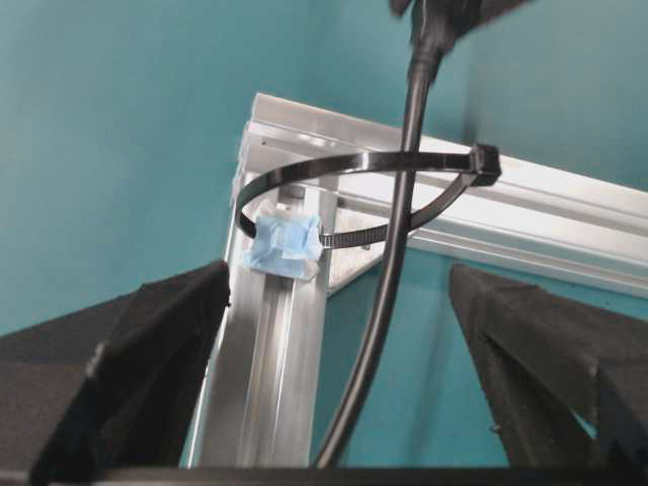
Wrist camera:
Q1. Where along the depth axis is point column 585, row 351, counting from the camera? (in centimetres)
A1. Roughly 9.3 cm from the viewpoint.

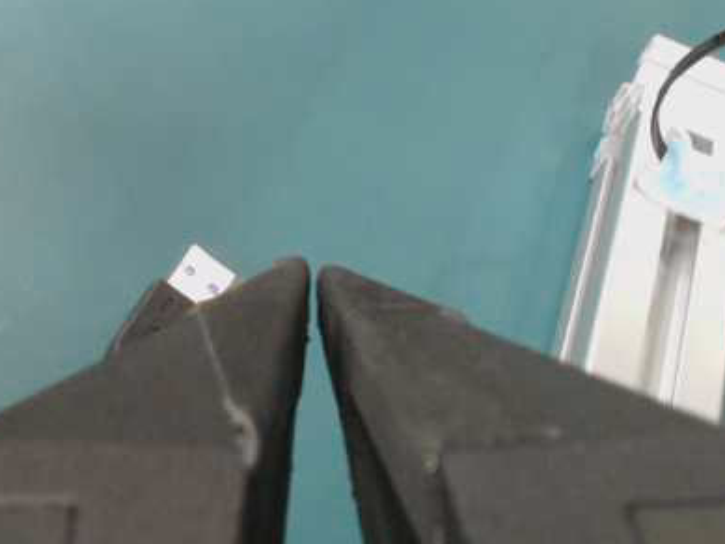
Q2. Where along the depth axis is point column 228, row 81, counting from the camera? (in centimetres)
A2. Roughly 30.1 cm from the viewpoint.

